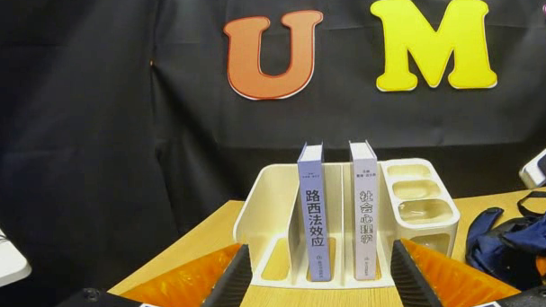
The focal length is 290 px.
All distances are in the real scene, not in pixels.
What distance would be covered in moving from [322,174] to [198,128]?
57.7 cm

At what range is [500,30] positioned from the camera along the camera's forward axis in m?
0.519

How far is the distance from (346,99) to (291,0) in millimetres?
380

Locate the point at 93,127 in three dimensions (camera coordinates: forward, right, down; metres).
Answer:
(0.696, -0.519, -0.068)

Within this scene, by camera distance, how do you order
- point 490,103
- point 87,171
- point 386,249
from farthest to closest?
point 87,171 → point 490,103 → point 386,249

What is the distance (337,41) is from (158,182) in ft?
2.414

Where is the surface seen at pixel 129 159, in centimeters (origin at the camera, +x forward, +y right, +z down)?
(79.9, -44.3, 3.0)

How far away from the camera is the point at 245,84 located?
794 mm

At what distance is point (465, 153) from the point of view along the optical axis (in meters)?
0.626

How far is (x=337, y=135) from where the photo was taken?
2.416 feet

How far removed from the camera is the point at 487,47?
1.801 ft

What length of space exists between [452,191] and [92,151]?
101.6cm

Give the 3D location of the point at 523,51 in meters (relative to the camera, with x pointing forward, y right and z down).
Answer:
(0.502, 0.672, -0.307)

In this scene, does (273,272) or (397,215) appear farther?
(273,272)

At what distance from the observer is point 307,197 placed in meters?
0.390

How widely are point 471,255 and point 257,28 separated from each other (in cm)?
83.6

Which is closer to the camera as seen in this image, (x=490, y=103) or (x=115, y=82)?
(x=490, y=103)

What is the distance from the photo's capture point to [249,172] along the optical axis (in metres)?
0.840

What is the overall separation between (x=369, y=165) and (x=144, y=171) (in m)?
0.723

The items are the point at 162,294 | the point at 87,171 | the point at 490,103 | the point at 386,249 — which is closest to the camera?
the point at 162,294

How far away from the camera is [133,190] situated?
31.70 inches

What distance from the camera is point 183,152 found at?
0.900 metres

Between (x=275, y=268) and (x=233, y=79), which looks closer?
(x=275, y=268)
